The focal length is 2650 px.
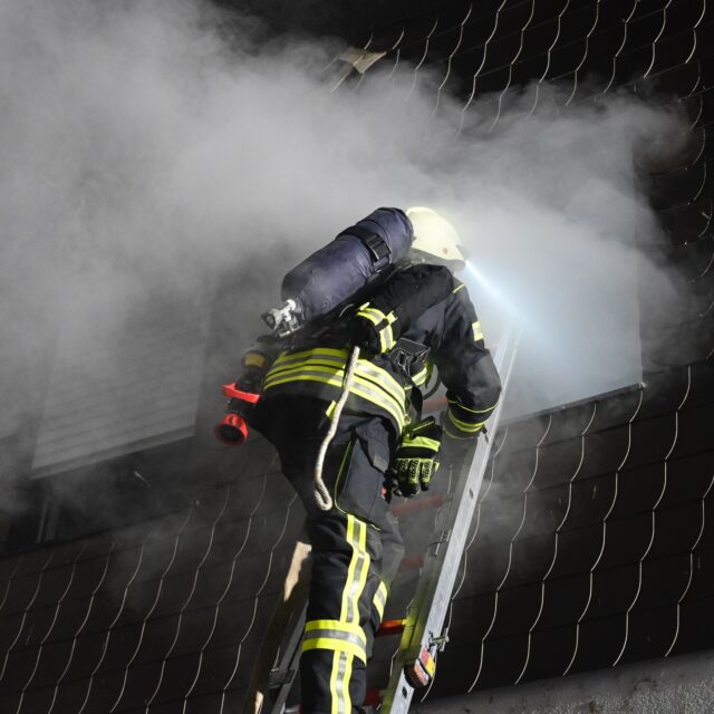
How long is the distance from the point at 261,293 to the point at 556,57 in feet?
6.23

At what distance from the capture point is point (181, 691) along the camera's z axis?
10.8 m

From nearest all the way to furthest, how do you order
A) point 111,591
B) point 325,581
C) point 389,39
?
point 325,581
point 111,591
point 389,39

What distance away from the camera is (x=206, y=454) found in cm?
1252

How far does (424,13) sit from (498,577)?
5308mm

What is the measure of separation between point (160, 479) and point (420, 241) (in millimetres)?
3932

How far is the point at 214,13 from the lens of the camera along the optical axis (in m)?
14.5

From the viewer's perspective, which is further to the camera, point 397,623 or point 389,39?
point 389,39

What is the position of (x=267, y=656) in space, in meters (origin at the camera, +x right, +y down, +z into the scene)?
(-0.29, 0.97, 8.53)

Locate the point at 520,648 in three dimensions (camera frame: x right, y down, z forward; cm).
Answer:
(56, 100, 908)

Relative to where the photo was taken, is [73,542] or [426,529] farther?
[73,542]

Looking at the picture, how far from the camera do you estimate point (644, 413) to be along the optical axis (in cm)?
982

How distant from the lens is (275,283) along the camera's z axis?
42.4 feet

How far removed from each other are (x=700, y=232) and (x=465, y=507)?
223cm

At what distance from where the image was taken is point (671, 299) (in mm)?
10234

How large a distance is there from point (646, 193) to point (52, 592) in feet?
11.8

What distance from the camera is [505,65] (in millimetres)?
12805

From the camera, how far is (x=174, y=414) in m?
13.5

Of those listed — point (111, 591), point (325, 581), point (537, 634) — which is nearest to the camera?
point (325, 581)

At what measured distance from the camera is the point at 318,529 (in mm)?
7914

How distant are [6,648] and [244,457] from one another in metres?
1.50

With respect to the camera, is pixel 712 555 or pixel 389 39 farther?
pixel 389 39

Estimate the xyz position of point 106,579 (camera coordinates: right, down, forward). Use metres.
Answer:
(-1.16, 1.03, 12.23)
